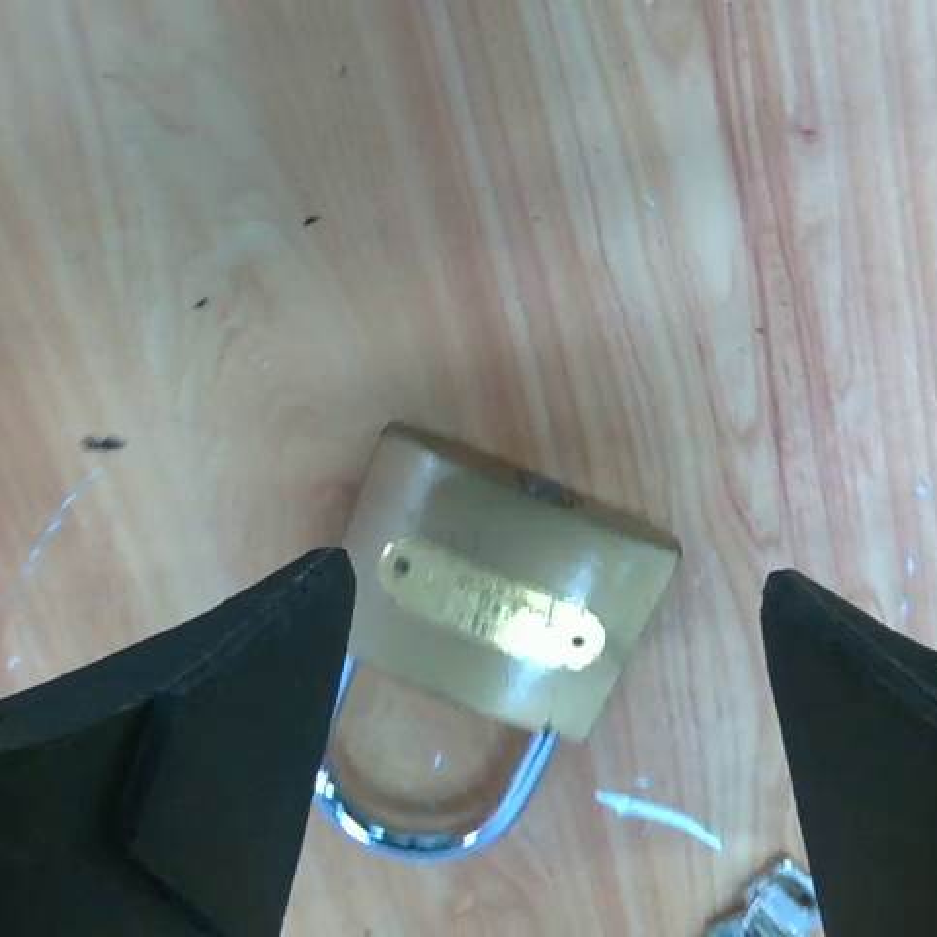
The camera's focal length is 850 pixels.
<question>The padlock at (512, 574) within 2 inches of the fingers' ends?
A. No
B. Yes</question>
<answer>B</answer>
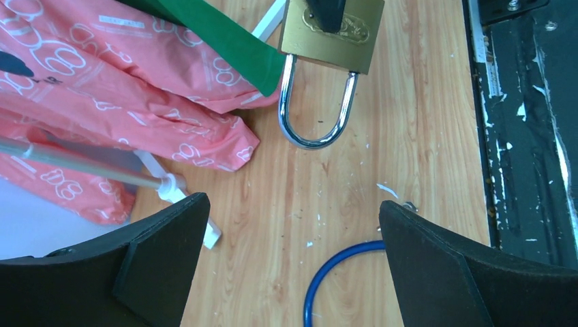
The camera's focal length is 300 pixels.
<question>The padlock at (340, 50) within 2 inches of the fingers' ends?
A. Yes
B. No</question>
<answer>B</answer>
